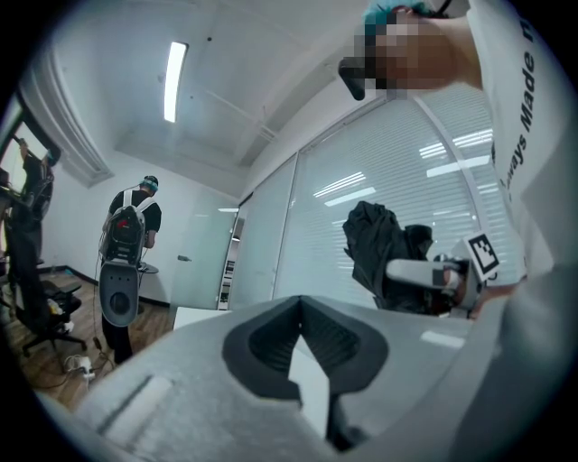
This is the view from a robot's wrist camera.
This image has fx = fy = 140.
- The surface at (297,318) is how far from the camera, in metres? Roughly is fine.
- 0.09 m
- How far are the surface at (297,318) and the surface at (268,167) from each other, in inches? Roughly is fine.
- 81 in
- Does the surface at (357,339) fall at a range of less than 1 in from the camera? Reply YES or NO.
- NO
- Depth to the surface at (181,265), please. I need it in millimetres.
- 1827 mm
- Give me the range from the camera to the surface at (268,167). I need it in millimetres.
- 1866 mm
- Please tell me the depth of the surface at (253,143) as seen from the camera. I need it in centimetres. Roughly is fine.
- 245 cm
